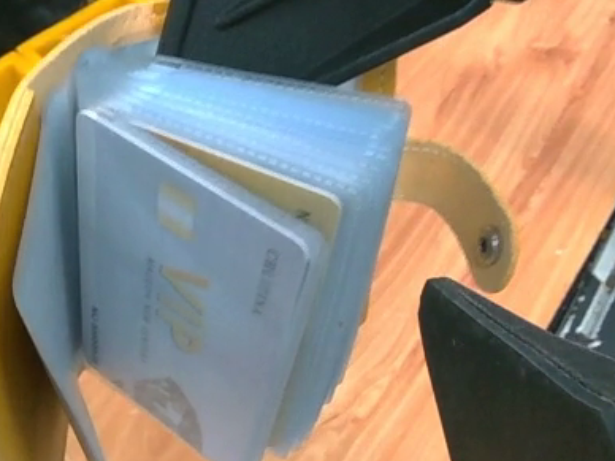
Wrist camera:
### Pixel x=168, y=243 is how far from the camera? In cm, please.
Roughly 12.3 cm

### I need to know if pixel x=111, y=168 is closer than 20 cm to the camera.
Yes

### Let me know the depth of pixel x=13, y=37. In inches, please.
Roughly 21.0 in

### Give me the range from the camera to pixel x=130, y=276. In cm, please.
Roughly 13.1 cm

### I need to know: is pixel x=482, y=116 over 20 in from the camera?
Yes

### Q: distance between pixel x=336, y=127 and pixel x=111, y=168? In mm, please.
Roughly 41 mm

